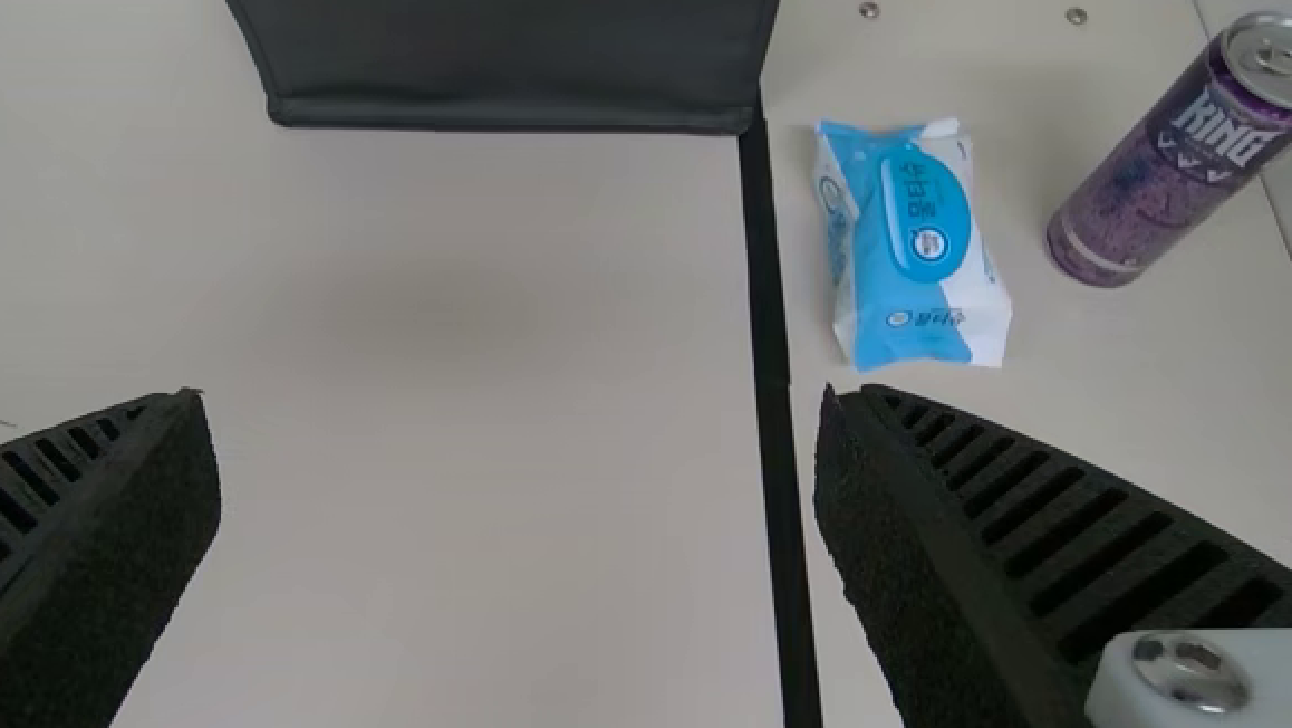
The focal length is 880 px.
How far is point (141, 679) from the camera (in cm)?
40.2
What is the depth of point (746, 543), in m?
0.434
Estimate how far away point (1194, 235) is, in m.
0.514
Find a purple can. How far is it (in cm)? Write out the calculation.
Pixel: (1181, 157)
Edge pixels: (1146, 114), (1233, 194)
Apparent size = √((1233 − 1146)² + (194 − 114)²) = 118 px
Real size ≈ 5.4 cm
Depth = focal length × real size ÷ apparent size = 880 × 5.4 ÷ 118 = 40.3 cm
